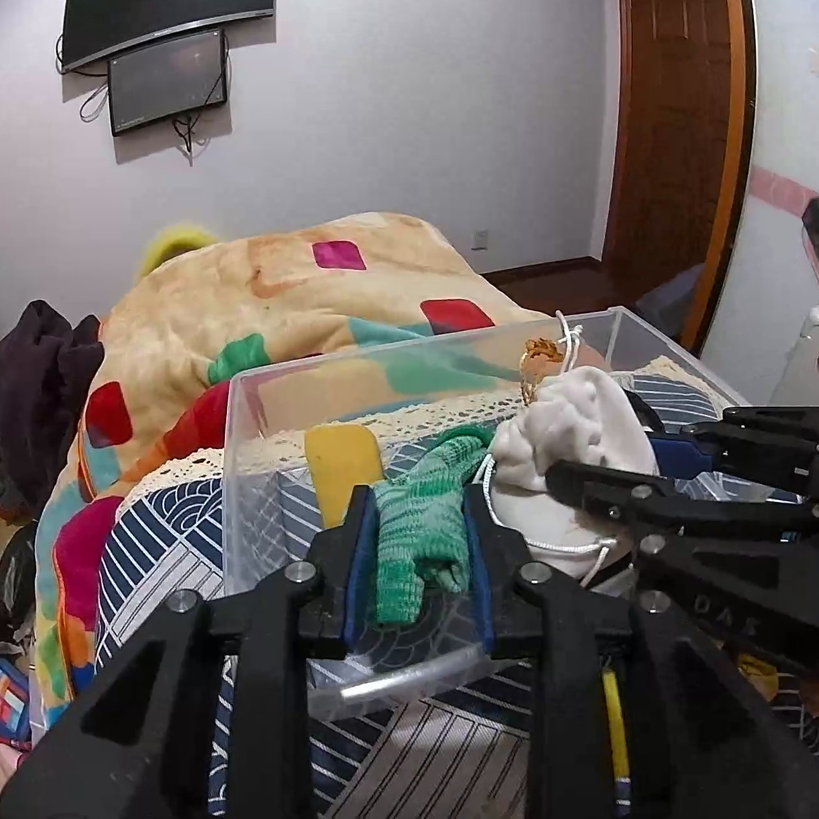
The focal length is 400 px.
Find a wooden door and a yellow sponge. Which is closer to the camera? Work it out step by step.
Wooden door: at (671, 111), depth ≈ 122.2 cm
Yellow sponge: at (346, 465), depth ≈ 19.2 cm
Compare the depths: 19.2 < 122.2
Closer to the camera: yellow sponge
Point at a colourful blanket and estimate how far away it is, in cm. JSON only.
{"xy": [291, 291], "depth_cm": 54.7}
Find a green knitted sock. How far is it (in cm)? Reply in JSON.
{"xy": [420, 517], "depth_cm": 10.9}
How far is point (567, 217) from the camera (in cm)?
189.3
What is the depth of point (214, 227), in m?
1.146
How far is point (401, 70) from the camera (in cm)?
108.7
